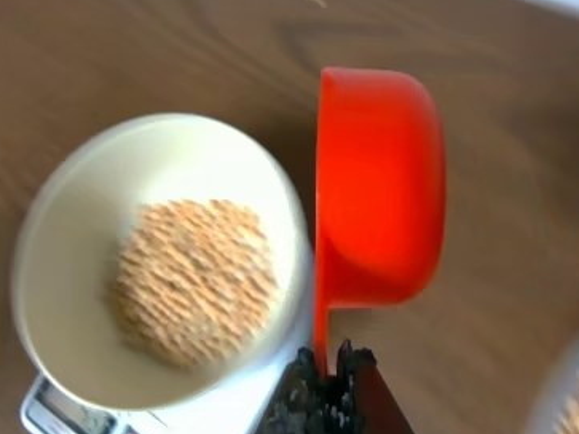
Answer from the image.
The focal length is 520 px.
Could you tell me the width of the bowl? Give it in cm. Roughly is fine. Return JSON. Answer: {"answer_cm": 17}
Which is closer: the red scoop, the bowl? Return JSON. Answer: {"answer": "red scoop"}
